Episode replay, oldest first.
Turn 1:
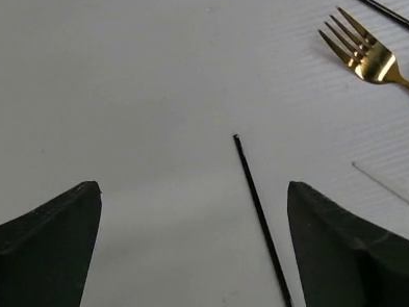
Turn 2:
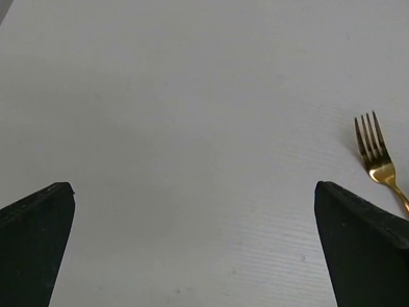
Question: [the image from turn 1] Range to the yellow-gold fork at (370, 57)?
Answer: 24.9 cm.

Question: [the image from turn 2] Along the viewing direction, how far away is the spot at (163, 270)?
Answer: 28.0 cm.

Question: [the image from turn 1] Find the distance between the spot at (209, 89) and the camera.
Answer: 27.1 cm.

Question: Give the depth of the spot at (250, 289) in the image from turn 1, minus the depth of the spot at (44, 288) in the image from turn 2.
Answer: 14.6 cm.

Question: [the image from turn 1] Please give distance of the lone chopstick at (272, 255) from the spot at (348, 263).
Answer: 18.6 cm.

